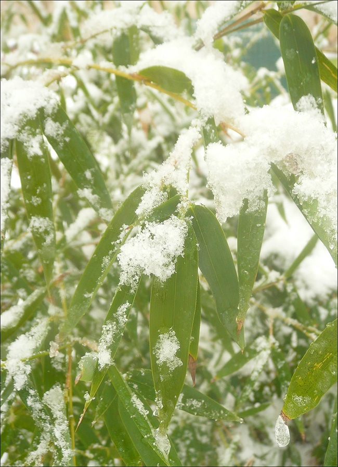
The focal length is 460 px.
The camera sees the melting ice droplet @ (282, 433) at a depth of 206 mm.
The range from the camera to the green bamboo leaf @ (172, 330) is 220 mm.
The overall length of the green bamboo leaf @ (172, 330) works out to 100 mm.
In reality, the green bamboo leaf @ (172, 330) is 20 mm wide.
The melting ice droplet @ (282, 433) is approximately 6 mm in width.
